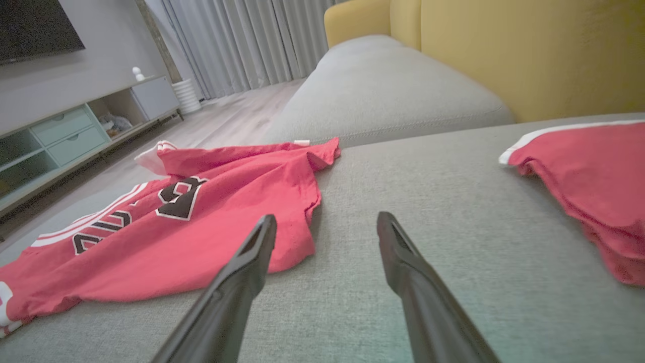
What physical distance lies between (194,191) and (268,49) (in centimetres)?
362.2

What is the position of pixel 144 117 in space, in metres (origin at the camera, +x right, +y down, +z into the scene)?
(-1.672, -0.794, 2.287)

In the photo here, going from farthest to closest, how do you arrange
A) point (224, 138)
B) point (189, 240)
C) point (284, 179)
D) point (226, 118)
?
point (226, 118) → point (224, 138) → point (284, 179) → point (189, 240)

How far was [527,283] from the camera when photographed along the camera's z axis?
138 mm

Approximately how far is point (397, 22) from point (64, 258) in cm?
221.8

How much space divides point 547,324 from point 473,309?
34 mm

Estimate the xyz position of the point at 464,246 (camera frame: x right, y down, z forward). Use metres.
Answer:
(0.095, 0.030, 0.166)

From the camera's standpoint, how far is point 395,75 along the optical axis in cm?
68.9

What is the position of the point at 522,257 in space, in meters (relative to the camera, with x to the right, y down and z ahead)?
(0.123, 0.035, 0.150)

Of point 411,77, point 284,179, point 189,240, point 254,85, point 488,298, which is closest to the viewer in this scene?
point 488,298

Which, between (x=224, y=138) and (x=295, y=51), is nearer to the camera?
(x=224, y=138)

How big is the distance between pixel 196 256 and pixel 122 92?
9.081 ft

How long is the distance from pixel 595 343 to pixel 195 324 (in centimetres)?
17.1

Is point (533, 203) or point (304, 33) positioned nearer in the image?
point (533, 203)

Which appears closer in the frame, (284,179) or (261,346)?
(261,346)

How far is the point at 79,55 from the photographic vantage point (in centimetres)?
203.3

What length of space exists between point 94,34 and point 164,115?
0.892 m

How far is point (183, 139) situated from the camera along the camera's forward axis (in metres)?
2.112

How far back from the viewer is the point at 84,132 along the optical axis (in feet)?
5.769

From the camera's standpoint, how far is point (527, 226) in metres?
0.168

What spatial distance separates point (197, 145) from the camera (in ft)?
6.123

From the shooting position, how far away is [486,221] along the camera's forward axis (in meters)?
0.179

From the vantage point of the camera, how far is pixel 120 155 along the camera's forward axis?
2.187 meters
